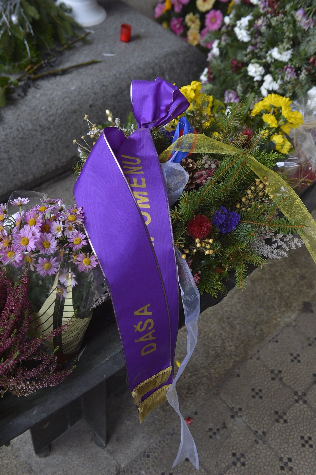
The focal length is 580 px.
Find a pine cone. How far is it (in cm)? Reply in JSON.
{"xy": [190, 171], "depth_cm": 99.8}
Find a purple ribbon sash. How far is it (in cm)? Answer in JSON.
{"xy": [136, 239], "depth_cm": 90.5}
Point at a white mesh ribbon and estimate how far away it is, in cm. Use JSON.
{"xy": [189, 314], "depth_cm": 97.1}
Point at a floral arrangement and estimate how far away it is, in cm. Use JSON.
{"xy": [226, 185], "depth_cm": 95.7}
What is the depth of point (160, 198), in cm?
94.2
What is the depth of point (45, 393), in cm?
92.0
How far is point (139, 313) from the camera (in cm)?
92.3
